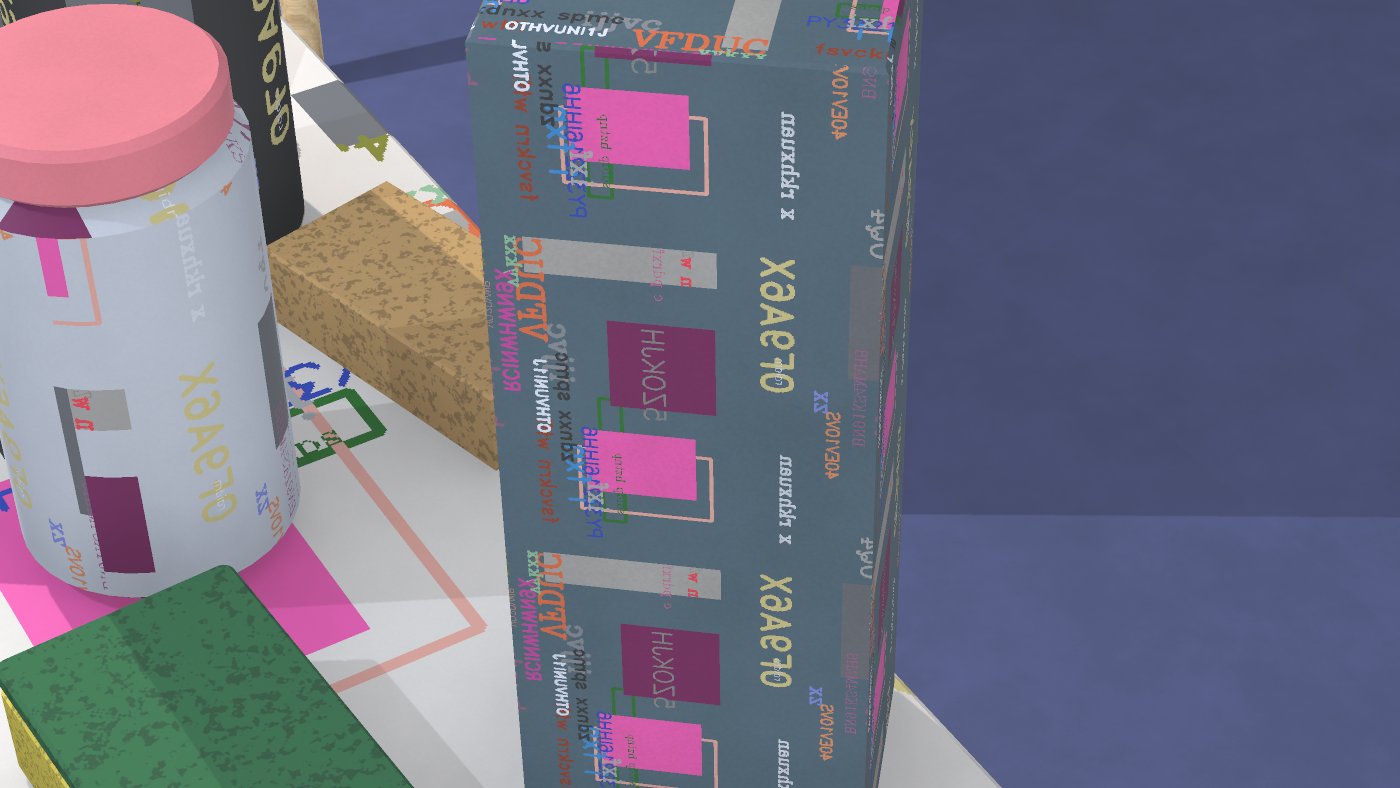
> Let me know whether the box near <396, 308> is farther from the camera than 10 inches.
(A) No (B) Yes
(B) Yes
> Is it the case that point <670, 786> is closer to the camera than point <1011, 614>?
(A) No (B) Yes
(B) Yes
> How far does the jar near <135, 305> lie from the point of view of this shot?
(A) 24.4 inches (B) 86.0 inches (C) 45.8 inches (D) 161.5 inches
(A) 24.4 inches
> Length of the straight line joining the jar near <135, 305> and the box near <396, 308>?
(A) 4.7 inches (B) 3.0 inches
(A) 4.7 inches
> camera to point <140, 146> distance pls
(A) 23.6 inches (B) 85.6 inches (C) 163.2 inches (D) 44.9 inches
(A) 23.6 inches
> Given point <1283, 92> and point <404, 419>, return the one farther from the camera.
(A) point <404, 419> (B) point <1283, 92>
(B) point <1283, 92>
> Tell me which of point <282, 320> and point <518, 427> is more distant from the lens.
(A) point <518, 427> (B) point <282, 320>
(B) point <282, 320>
